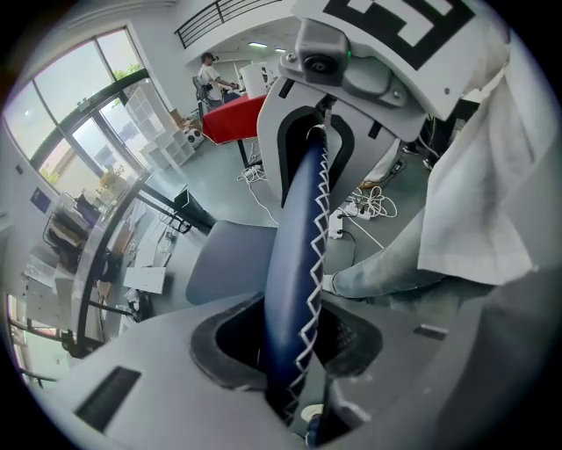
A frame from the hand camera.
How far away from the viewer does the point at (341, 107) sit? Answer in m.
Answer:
0.064 m
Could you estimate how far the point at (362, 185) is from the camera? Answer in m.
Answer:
1.033 m
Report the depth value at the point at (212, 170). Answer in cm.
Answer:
176.3 cm
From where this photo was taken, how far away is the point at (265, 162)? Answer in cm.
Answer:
10.4 cm
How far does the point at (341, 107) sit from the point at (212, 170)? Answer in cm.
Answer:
215.0 cm
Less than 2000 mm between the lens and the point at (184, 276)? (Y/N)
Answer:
Y
